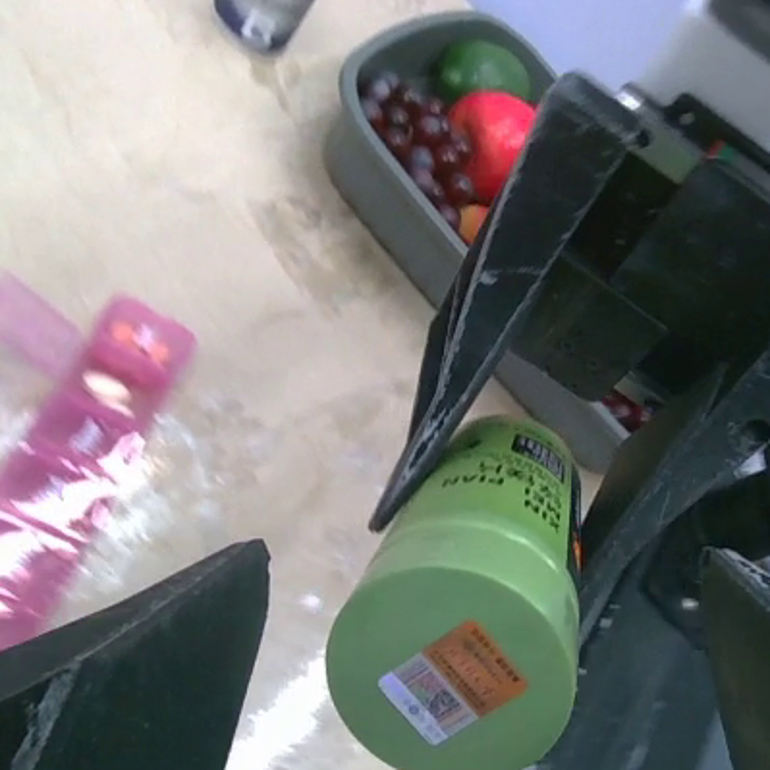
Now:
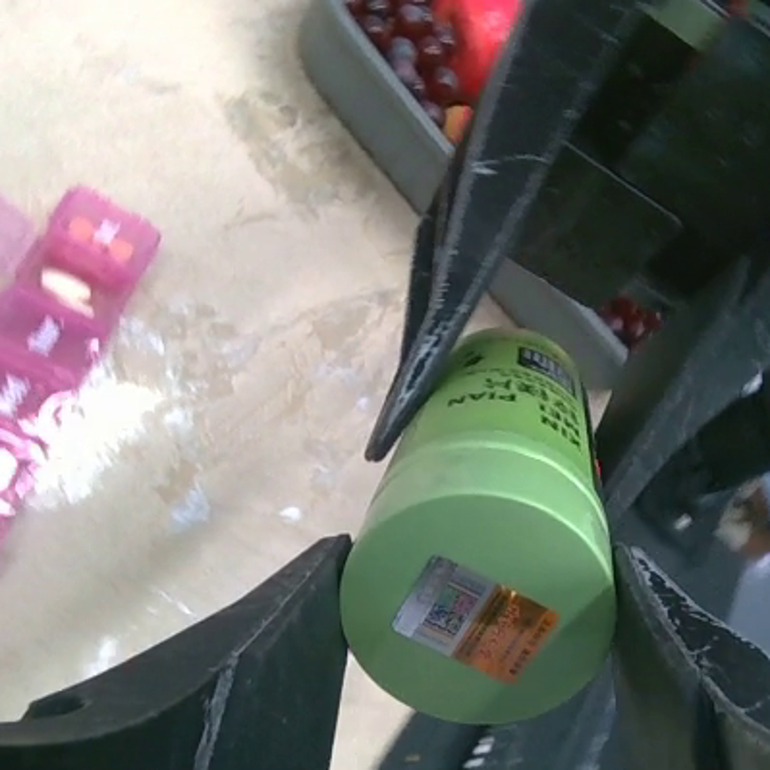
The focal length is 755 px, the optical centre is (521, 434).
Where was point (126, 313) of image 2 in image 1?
[160, 411]
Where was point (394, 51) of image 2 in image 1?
[413, 159]
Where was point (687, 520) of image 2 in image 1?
[692, 600]
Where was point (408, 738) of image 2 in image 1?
out of view
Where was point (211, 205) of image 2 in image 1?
[241, 305]
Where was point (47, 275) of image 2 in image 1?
[89, 377]
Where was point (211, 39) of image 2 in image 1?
[244, 150]
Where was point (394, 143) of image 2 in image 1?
[412, 244]
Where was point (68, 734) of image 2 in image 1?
on the gripper
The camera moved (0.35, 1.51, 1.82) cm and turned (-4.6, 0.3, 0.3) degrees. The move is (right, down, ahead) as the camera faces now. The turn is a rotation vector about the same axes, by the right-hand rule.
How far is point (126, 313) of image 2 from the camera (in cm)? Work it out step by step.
Match in image 1: (160, 411)
Lens distortion: small
Without the rotation = (160, 411) rotated by (4.6, -0.3, -0.3) degrees = (153, 352)
Parallax in y = 352 - 313 = 39 px
Pixels from centre = 352 - 434 = -82 px
Depth = (focal length · move down - pixels from centre · move ahead) / parallax = (755 · 1.51 - (-82) · 1.82) / 39 = (1140.05 - (-149.24)) / 39 = 1289.29 / 39 = 33.1 cm
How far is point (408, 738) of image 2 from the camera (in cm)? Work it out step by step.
Match in image 1: out of view, so can't triangulate
Depth by eye ≈ 35.4 cm
